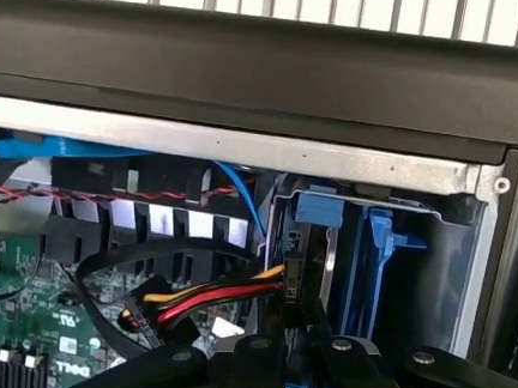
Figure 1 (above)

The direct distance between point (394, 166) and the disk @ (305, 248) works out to 48 millimeters.
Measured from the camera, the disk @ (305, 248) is 177 millimeters away.
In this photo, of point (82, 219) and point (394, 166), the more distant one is point (82, 219).
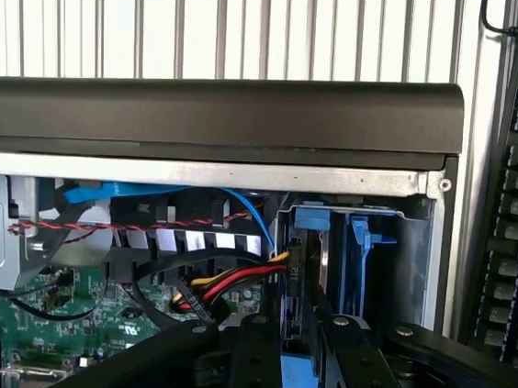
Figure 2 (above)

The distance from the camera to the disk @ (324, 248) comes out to 180 millimeters.
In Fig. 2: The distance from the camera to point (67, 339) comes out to 354 millimeters.
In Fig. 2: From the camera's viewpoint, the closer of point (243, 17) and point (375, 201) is point (375, 201).
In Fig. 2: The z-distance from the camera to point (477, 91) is 303 millimeters.
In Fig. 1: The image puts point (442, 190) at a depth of 148 millimeters.
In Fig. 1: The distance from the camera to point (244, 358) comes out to 99 millimeters.
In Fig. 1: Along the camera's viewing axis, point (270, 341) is 108 millimeters out.
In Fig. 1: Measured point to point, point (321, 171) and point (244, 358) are 71 millimeters apart.
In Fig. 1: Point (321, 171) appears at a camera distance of 152 millimeters.
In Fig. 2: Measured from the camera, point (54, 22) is 351 millimeters away.
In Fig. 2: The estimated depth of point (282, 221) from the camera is 178 millimeters.
